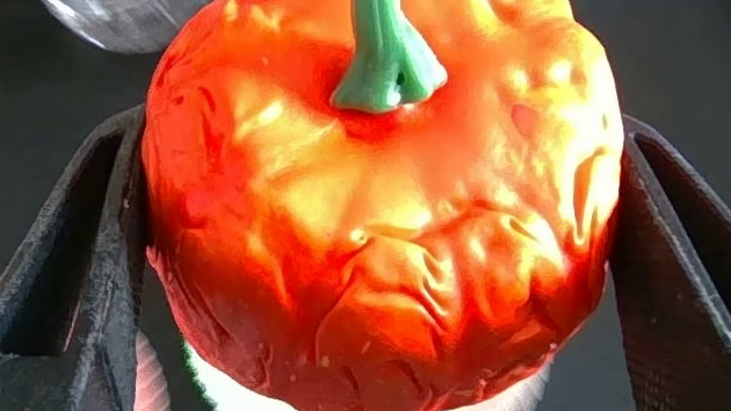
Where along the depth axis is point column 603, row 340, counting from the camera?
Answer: Point column 603, row 340 sits 23.4 cm from the camera.
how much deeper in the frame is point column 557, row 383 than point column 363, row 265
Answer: Relative to the camera, point column 557, row 383 is deeper than point column 363, row 265 by 13.9 cm.
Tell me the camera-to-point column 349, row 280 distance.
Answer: The distance between the lens and point column 349, row 280 is 9.2 cm.
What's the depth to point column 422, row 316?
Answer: Point column 422, row 316 sits 9.2 cm from the camera.
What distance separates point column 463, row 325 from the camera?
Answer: The camera is separated from point column 463, row 325 by 9.3 cm.
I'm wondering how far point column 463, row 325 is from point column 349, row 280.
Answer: The Euclidean distance from point column 349, row 280 to point column 463, row 325 measures 1.5 cm.
